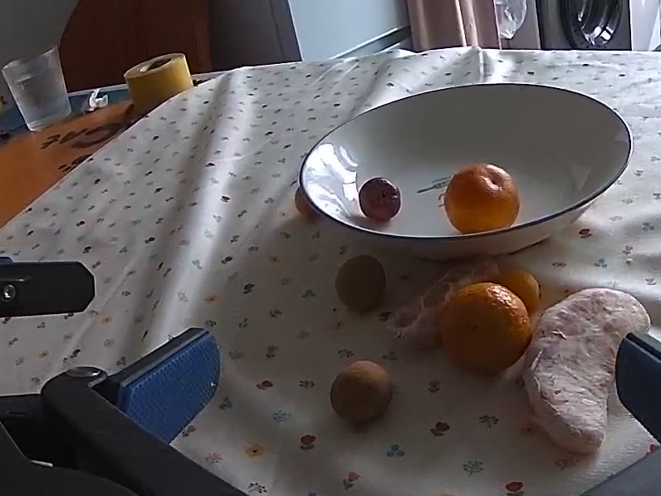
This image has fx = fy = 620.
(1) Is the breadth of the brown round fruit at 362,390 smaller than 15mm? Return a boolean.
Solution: False
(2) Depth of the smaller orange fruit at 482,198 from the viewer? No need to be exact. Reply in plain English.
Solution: 335mm from the camera.
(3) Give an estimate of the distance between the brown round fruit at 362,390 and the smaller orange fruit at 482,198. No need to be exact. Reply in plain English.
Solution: My estimate is 129mm.
